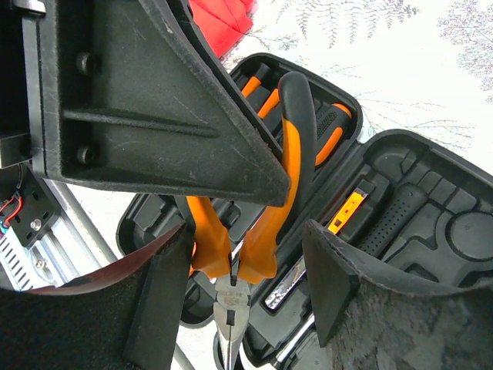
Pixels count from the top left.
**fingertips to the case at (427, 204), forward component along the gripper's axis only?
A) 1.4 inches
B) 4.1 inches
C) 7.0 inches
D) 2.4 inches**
D

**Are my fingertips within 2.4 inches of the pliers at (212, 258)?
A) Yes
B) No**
A

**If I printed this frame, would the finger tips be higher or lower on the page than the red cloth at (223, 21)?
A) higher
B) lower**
B

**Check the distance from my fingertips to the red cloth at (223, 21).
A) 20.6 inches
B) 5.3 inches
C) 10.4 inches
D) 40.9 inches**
C

